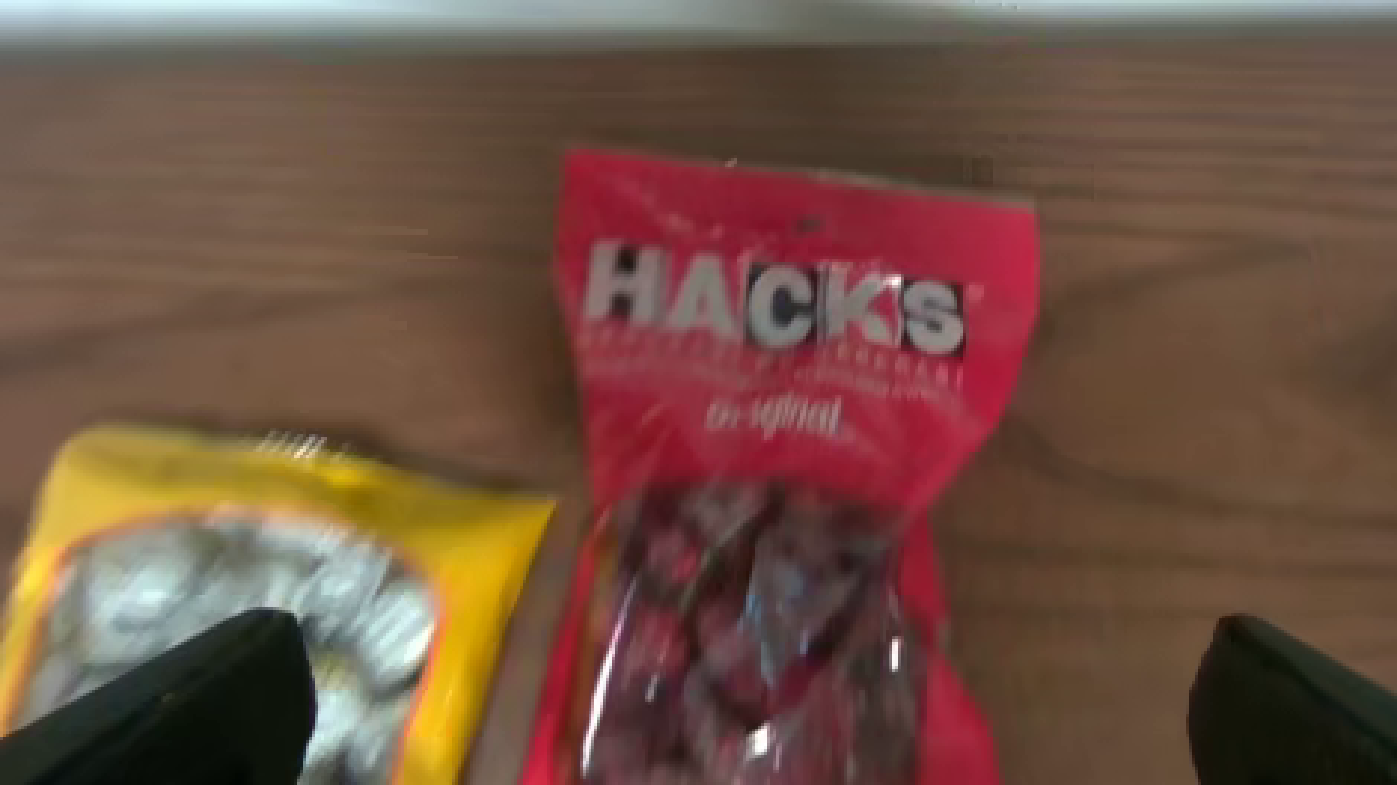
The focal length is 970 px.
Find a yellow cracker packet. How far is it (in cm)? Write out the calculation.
Location: (197, 527)
Opposite edges: (24, 549), (483, 696)
Apparent span = sqrt((483 - 24)**2 + (696 - 549)**2) = 482 px
Real span ~ 10.1 cm
Depth = focal length * real span / apparent span = 970 * 10.1 / 482 = 20.3 cm
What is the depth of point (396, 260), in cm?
24.8
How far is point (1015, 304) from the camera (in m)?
0.225
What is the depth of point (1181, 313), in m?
0.262
